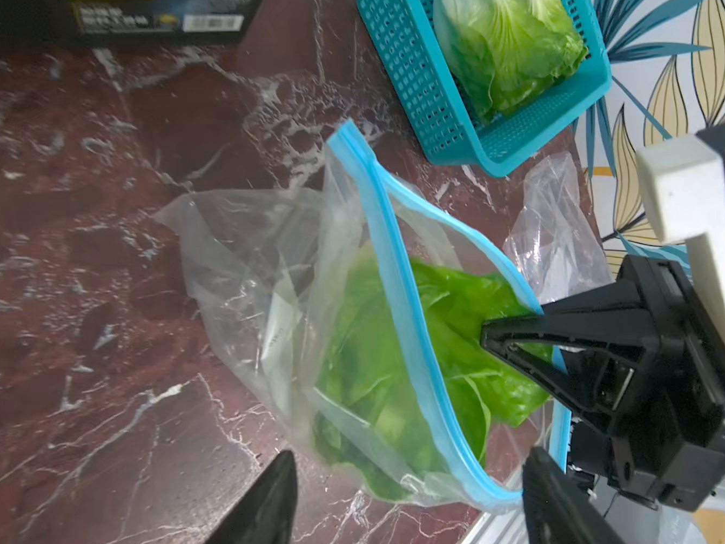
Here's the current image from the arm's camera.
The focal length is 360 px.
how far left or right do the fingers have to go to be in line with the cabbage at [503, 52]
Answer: right 107 mm
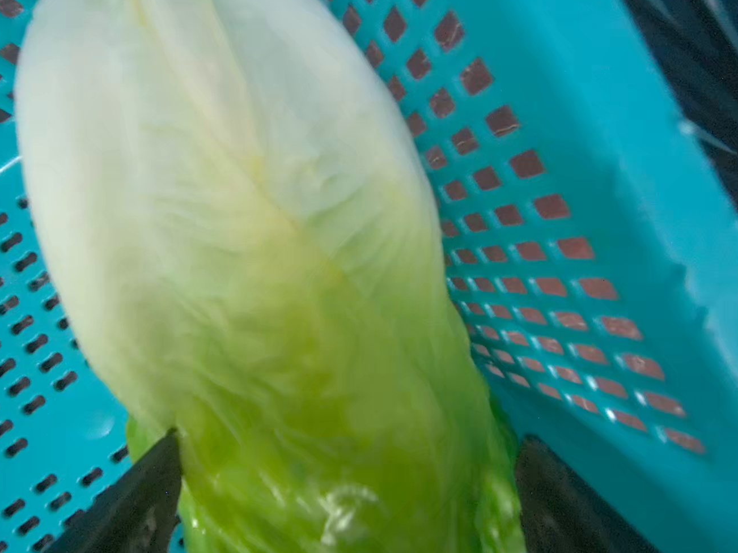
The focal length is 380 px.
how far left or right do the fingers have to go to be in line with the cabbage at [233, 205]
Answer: left 24 mm
